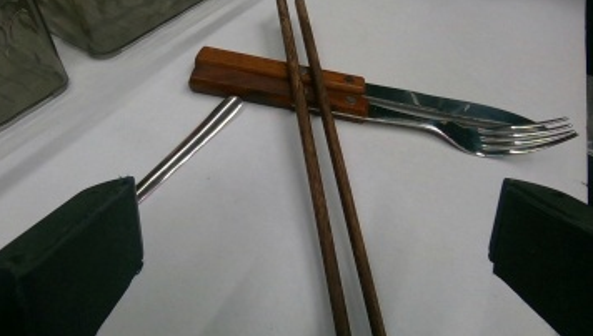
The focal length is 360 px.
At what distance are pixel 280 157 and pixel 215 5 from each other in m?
0.148

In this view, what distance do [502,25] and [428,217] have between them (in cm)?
21.6

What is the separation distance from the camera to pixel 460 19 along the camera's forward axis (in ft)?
0.958

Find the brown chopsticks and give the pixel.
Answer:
(315,173)

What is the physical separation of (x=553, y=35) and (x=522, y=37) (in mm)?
33

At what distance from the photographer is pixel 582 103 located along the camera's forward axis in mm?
239

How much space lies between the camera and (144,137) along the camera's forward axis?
0.562 ft

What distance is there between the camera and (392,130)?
0.197m

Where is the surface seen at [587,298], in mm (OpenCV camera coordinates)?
(50, 22, 64)

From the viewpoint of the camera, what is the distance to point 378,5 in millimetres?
290

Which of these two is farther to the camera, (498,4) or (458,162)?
(498,4)

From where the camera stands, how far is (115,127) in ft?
0.567

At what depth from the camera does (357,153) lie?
183 millimetres

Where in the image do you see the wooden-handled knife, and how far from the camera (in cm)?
(280,80), 19.9 cm

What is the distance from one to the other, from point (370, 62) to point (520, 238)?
0.594 feet

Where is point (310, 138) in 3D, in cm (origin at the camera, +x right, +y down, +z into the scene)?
(0.7, -1.4, 17.4)

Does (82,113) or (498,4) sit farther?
(498,4)

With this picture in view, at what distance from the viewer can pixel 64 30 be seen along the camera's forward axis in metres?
0.201

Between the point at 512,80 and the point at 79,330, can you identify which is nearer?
the point at 79,330
